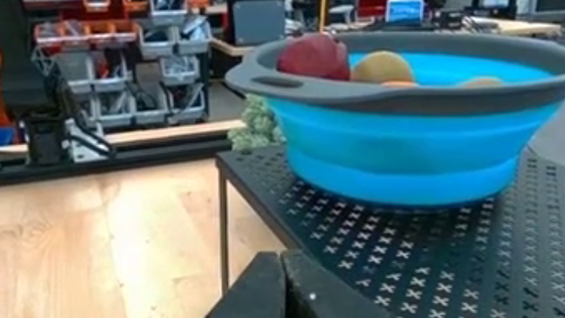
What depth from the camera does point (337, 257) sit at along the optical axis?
10.80 inches

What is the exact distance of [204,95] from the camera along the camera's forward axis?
2457 millimetres

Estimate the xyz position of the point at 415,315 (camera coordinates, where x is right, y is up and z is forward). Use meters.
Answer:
(0.055, -0.066, 0.230)

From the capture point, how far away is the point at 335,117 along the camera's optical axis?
0.278m

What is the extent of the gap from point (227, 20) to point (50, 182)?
6.050ft

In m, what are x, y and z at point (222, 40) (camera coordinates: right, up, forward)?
(-0.290, 0.556, 2.546)

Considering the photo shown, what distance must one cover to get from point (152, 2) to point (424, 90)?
86.70 inches

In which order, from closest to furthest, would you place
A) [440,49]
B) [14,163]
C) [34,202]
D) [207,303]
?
[440,49]
[207,303]
[34,202]
[14,163]

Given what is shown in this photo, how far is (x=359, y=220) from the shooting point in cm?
31.2

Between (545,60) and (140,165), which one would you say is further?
(140,165)

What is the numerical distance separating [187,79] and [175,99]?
122 millimetres

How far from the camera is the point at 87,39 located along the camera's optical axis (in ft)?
7.190

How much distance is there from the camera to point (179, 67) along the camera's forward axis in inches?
92.42

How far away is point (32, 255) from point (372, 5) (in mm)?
3805

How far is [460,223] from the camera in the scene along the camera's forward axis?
310 millimetres

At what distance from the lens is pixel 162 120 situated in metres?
2.407

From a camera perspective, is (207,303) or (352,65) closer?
(352,65)

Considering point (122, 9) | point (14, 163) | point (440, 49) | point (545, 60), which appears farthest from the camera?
point (122, 9)

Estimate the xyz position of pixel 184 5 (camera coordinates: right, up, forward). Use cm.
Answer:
(-43.2, 66.4, 233.2)

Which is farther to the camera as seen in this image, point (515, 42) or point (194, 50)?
point (194, 50)

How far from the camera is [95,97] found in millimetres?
2295

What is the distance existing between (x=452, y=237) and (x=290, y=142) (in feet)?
0.355

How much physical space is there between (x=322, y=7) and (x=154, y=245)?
2.912 metres
